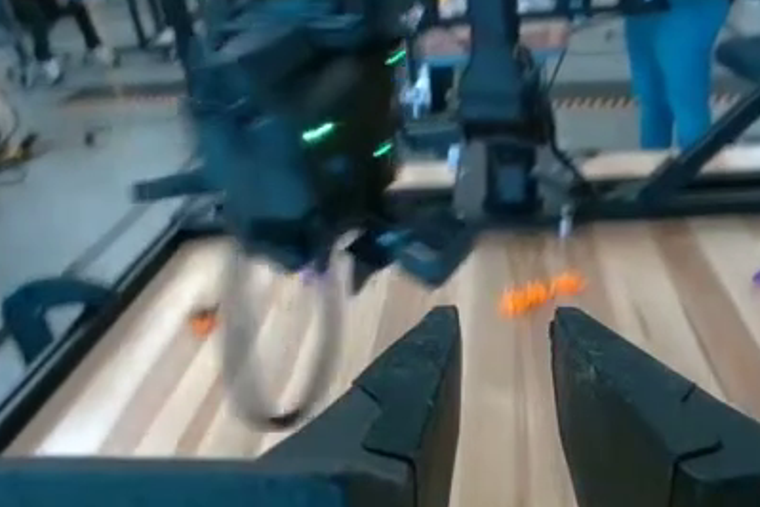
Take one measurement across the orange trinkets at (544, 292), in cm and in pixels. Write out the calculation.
Physical size ≈ 8.1 cm
Edges: (500, 305), (584, 281)
Apparent size = √((584 - 500)² + (305 - 281)²) = 87 px
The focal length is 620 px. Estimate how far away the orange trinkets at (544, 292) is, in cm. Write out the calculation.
Depth = focal length · physical size / apparent size = 620 · 8.1 / 87 = 57.7 cm
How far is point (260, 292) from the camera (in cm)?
58.2
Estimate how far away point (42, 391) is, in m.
0.473
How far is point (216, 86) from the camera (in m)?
0.251
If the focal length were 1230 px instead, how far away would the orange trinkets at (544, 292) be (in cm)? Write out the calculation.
Depth = focal length · physical size / apparent size = 1230 · 8.1 / 87 = 114.5 cm
